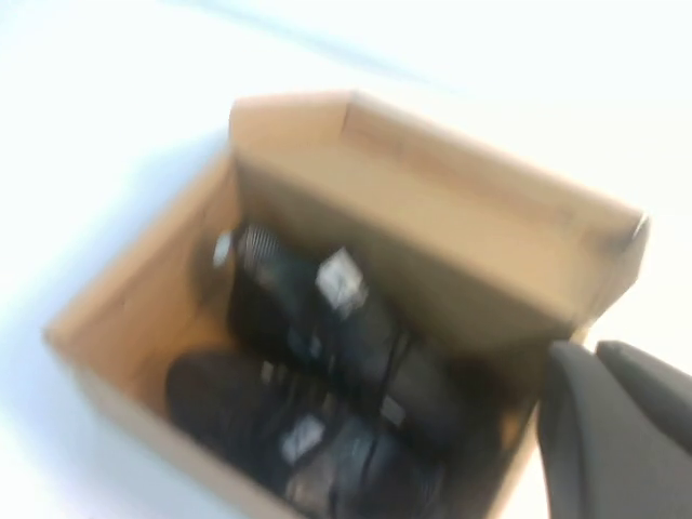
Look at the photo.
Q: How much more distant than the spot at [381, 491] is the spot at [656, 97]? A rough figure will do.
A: Approximately 17 centimeters
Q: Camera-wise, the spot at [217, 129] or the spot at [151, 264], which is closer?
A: The spot at [151, 264]
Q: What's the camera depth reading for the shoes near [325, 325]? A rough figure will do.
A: Approximately 52 centimeters
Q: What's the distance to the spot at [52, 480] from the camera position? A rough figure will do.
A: Approximately 53 centimeters
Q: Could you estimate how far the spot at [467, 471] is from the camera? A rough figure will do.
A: Approximately 49 centimeters
